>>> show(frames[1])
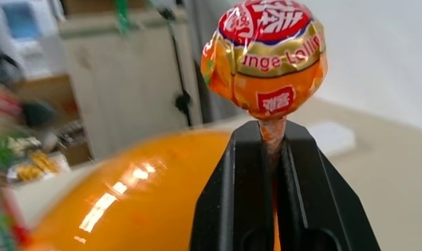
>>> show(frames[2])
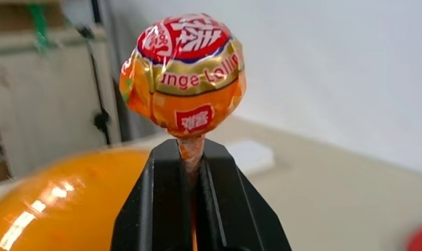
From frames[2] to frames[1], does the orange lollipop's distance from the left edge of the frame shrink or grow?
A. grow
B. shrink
A.
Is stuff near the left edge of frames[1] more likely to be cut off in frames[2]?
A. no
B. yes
B.
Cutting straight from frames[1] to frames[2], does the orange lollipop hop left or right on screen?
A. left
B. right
A.
